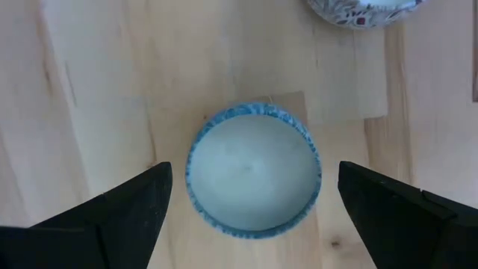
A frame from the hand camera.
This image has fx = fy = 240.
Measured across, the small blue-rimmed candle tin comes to 59 mm.
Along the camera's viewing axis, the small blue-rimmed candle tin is 108 mm out.
